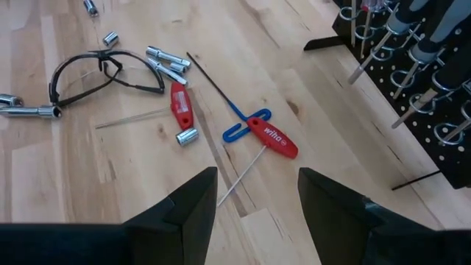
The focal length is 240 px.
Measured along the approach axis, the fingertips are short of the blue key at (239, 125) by 21.0 centimeters.
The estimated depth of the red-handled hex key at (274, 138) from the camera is 30.3 centimeters.
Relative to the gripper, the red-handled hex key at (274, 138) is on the right.
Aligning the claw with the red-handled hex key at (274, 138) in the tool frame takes 3.7 centimeters right and 5.7 centimeters down.
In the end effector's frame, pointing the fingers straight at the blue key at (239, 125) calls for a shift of 0.7 centimeters left and 4.7 centimeters down.
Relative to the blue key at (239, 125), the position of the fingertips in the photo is lower.
